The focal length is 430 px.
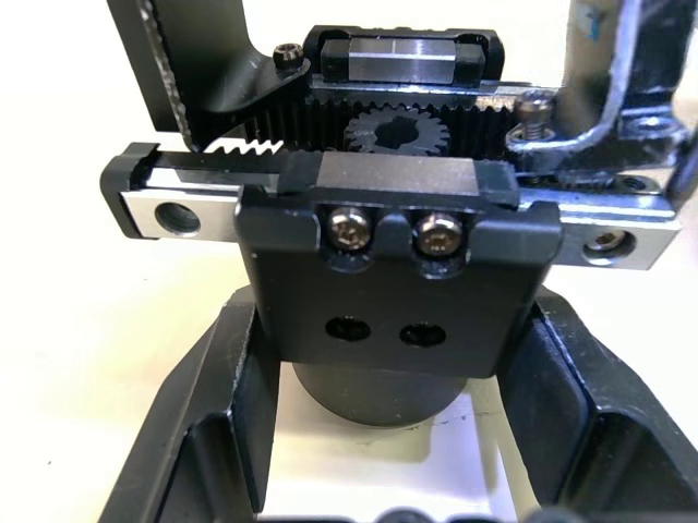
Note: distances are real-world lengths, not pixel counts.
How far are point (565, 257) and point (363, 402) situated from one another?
0.046m

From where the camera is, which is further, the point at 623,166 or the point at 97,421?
the point at 97,421

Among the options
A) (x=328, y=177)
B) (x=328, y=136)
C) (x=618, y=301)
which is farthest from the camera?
(x=618, y=301)

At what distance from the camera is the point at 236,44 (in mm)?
68

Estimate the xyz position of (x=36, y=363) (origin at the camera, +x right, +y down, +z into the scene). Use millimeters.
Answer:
(-76, 25, 104)

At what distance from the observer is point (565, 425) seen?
0.062 metres

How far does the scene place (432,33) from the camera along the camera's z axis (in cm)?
7.8

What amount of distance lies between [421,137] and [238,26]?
0.034 m

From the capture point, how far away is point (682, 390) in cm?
9.9

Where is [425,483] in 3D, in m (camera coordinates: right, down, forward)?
(0.017, 0.047, 0.089)

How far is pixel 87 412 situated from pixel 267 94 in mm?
81

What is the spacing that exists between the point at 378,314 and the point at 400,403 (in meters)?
0.032

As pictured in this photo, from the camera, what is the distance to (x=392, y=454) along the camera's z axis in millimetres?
94

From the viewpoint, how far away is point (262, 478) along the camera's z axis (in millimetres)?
70

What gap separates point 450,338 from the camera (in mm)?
62

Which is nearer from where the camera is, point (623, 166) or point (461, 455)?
point (623, 166)

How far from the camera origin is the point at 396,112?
0.073 m

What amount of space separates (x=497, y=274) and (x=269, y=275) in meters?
0.030

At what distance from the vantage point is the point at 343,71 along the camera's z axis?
0.076m

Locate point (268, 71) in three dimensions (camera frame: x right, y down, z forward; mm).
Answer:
(-13, -32, 72)

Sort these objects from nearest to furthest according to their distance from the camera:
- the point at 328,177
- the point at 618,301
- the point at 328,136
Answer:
the point at 328,177, the point at 328,136, the point at 618,301

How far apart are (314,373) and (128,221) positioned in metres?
0.042
